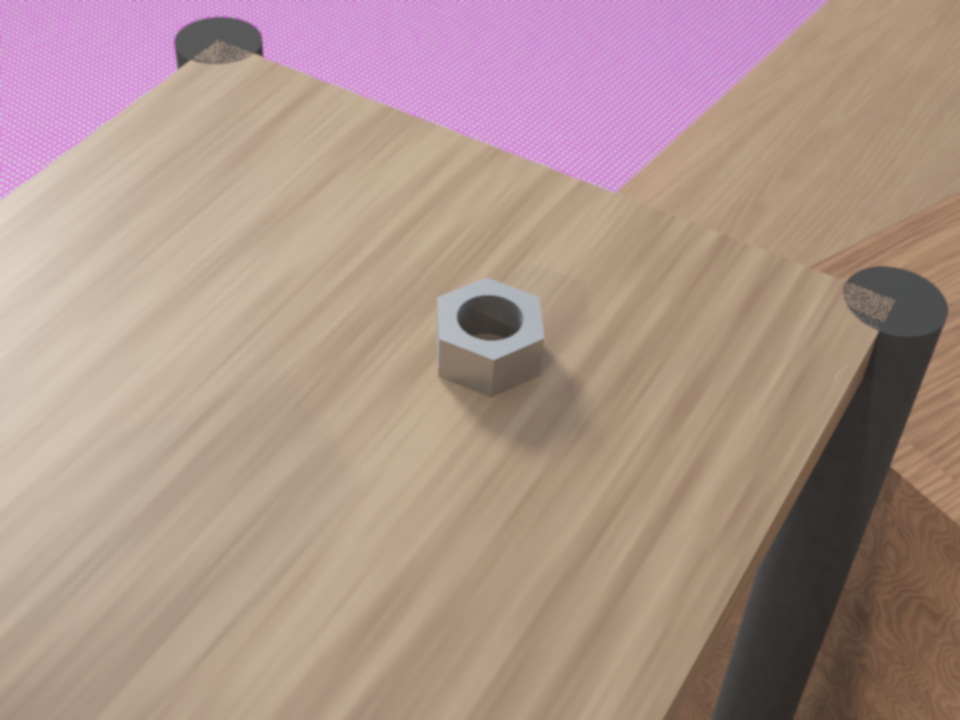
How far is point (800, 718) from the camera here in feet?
1.40

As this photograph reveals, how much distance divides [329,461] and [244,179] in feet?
0.27

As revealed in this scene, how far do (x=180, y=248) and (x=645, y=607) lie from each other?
4.81 inches

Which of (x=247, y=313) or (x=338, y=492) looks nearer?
(x=338, y=492)

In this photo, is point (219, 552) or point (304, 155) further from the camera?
point (304, 155)

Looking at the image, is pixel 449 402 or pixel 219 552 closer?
pixel 219 552

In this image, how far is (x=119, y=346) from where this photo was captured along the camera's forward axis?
0.27 m

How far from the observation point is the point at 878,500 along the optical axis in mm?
356

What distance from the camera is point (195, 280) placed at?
0.28 meters

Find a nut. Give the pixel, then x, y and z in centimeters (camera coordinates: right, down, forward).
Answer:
(489, 317), at (0.2, -0.8, 27.2)

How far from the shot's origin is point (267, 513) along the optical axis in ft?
0.79

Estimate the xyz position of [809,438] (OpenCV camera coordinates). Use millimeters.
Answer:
(60, 14, 259)

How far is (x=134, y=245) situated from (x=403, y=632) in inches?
4.26

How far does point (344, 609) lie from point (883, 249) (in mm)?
236

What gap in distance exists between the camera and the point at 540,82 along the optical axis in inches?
97.78

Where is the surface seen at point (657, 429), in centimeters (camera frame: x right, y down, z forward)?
(3.2, 1.3, 25.9)

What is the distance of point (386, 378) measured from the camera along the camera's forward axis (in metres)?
0.27

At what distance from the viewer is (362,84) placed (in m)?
2.45
